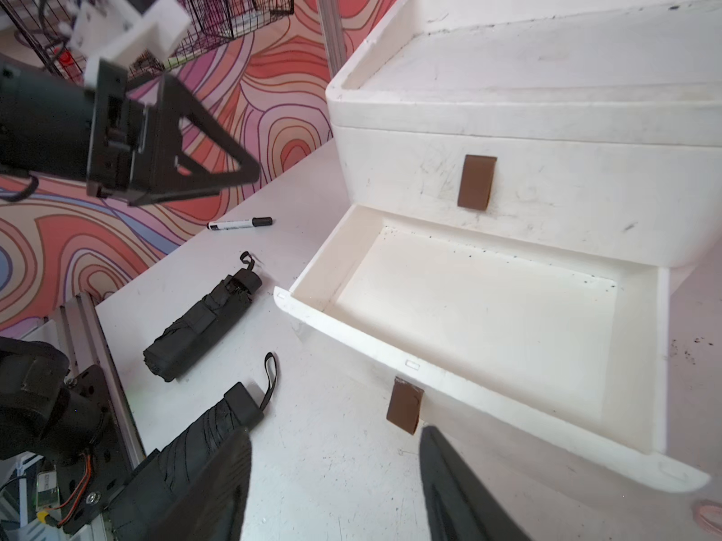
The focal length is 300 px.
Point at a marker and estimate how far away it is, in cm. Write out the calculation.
Pixel: (240, 223)
Opposite edges: (206, 227), (273, 220)
Apparent span = √((273 − 206)² + (227 − 220)²) = 67 px
Real span ≈ 14.2 cm
Depth = focal length × real span / apparent span = 300 × 14.2 / 67 = 63.6 cm
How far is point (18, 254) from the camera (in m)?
0.510
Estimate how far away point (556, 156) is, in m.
0.185
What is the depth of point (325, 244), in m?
0.299
